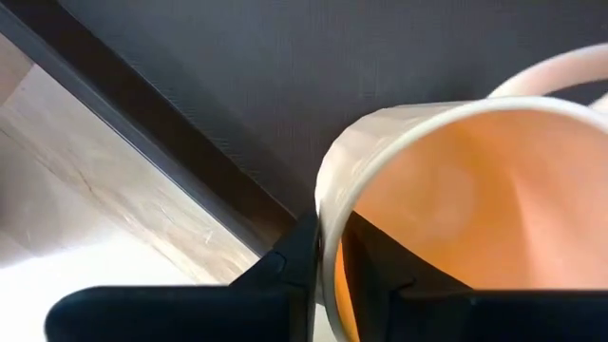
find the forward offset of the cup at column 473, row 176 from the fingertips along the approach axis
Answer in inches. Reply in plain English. The forward offset of the cup at column 473, row 176 from the gripper's fingertips along the approach axis is 1.5 inches.
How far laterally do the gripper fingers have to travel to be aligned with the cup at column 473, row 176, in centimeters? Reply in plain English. The left-right offset of the cup at column 473, row 176 with respect to the end effector is 6.8 centimeters to the right.
